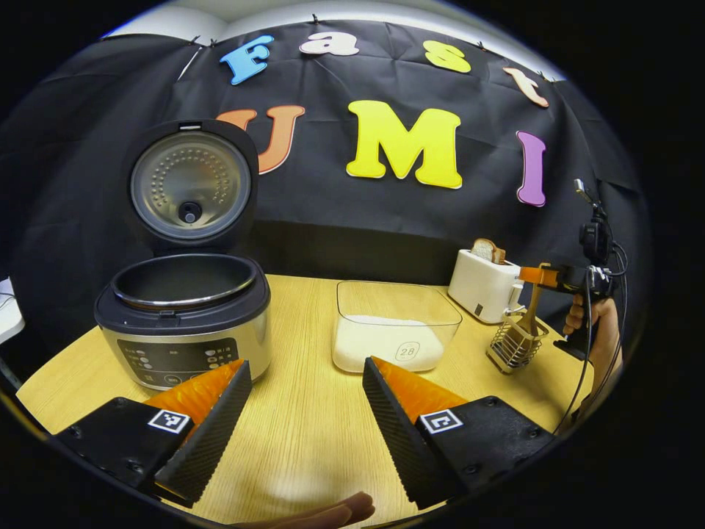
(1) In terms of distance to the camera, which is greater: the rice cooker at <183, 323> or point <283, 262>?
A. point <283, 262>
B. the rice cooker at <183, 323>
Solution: A.
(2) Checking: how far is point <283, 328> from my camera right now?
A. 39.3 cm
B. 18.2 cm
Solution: A.
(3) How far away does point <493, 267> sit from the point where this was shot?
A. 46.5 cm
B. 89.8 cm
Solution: A.
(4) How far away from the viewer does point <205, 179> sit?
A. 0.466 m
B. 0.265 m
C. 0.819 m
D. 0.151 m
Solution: B.
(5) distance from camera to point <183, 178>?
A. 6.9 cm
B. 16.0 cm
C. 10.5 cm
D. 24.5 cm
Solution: D.
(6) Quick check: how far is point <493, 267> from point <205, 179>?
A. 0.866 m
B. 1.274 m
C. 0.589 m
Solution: C.
